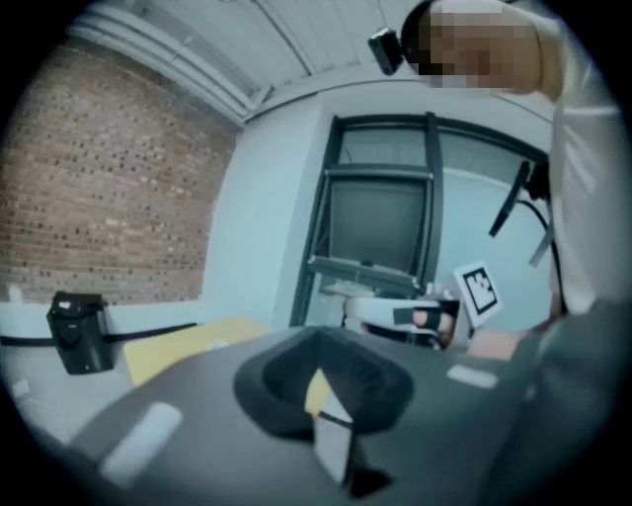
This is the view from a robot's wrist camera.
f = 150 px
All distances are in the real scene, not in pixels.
Pixel 193,194 lies at a distance from pixel 234,180 of about 0.47 metres.
Relative to the camera, pixel 234,180 sits at a depth of 1.41 metres.
The Euclidean distance from pixel 304,277 to pixel 189,319 measures 1.44 metres.
